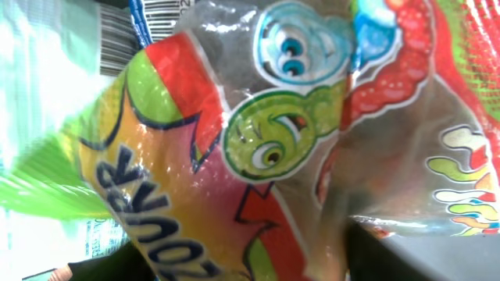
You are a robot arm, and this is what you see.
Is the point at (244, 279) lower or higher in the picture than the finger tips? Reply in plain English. In the picture, the point at (244, 279) appears lower than the finger tips.
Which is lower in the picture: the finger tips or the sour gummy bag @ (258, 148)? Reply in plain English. The finger tips are lower in the picture.
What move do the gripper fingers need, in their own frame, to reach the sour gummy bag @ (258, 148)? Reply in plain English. Estimate: 0.002 m to the right, 0.046 m up and 0.021 m back.
